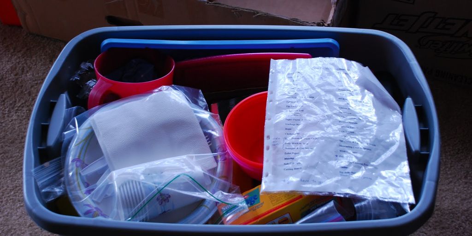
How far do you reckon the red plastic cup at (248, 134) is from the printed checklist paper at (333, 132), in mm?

Somewhere around 179 millimetres.

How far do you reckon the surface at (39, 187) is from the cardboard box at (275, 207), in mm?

Somewhere around 340 millimetres.

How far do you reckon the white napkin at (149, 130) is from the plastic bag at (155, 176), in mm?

Somewhere around 83 millimetres.

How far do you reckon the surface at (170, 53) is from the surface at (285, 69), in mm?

Somewhere around 208 millimetres.

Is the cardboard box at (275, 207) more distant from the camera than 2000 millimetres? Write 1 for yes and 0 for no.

0

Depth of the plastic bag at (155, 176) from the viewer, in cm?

Around 91.3 centimetres.

